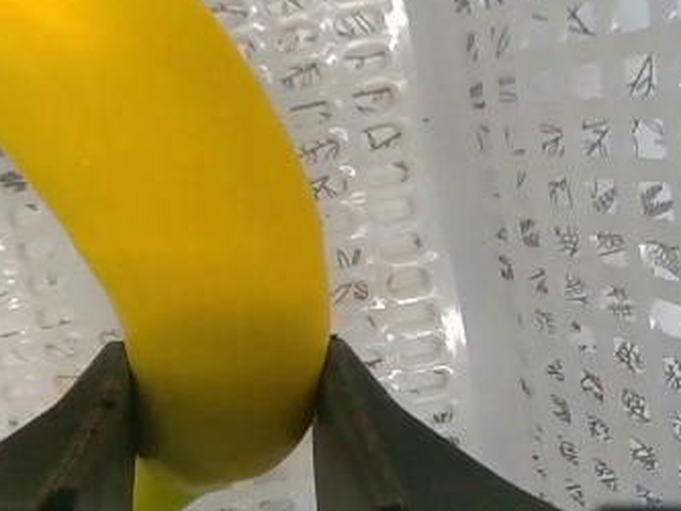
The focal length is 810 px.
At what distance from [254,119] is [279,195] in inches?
0.44

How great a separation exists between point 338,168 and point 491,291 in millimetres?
50

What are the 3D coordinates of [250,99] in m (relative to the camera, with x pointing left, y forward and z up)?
(0.012, 0.110, 0.021)

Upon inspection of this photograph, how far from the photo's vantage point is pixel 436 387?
0.731 feet

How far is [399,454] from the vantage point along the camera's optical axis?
0.092 m

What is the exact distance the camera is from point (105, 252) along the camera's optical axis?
108 mm

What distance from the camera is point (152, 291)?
0.110m

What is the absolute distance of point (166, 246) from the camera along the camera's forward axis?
0.348 feet

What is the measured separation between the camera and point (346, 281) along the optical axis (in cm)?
21.5

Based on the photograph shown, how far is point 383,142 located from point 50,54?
0.401 ft

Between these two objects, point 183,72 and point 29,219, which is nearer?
point 183,72

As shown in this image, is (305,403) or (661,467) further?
(661,467)

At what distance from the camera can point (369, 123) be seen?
207mm

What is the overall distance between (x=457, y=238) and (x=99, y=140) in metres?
0.131

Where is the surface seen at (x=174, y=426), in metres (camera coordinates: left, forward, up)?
(0.026, 0.124, -0.027)

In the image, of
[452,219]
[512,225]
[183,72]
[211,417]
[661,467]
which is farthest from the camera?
[452,219]

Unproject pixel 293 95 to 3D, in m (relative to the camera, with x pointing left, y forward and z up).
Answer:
(0.012, 0.204, 0.041)

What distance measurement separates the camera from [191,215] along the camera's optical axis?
10.5 centimetres

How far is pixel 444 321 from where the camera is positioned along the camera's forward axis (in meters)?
0.219

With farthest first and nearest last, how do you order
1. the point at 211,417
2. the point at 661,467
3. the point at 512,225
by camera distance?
1. the point at 512,225
2. the point at 661,467
3. the point at 211,417

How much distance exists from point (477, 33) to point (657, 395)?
3.44 inches

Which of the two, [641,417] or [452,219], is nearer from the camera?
[641,417]
